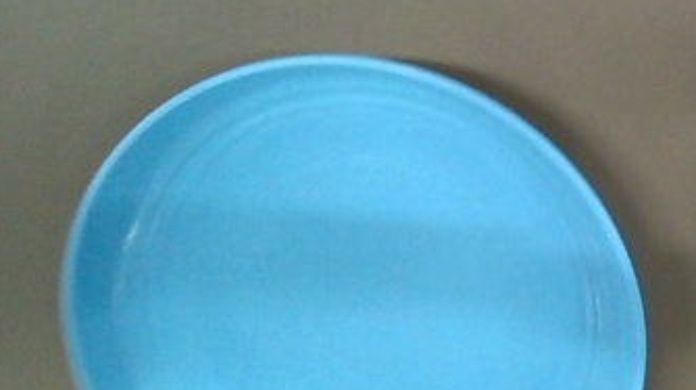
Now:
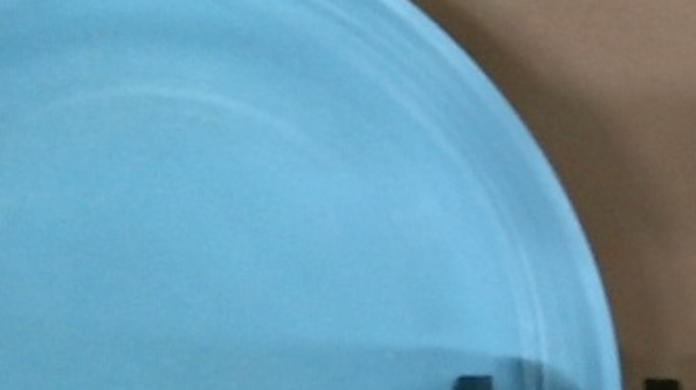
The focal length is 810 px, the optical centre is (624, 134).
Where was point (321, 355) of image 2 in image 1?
[465, 308]
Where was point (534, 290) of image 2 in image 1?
[590, 269]
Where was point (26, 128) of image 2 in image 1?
[290, 182]
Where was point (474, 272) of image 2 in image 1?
[554, 259]
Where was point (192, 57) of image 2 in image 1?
[389, 142]
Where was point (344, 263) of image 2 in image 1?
[478, 255]
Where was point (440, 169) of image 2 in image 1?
[535, 203]
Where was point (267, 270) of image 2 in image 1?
[433, 260]
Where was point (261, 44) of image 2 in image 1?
[430, 135]
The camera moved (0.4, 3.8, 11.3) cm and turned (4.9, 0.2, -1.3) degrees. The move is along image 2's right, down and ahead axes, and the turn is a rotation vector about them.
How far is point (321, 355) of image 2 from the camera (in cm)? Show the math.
In image 1: (465, 308)
Lens distortion: small
Without the rotation = (465, 308) rotated by (-4.9, -0.2, 1.3) degrees = (454, 378)
Disparity in x = 454 − 321 = 133 px
Pixels from centre = 454 − 624 = -170 px
Depth = (focal length × move right − pixels from centre × move ahead) ÷ disparity = (810 × 0.4 − (-170) × 11.3) ÷ 133 = (324 − (-1921)) ÷ 133 = 2245 ÷ 133 = 16.9 cm
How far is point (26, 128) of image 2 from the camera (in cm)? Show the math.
In image 1: (290, 182)
Lens distortion: too large to triangulate
Depth by eye ≈ 16.0 cm
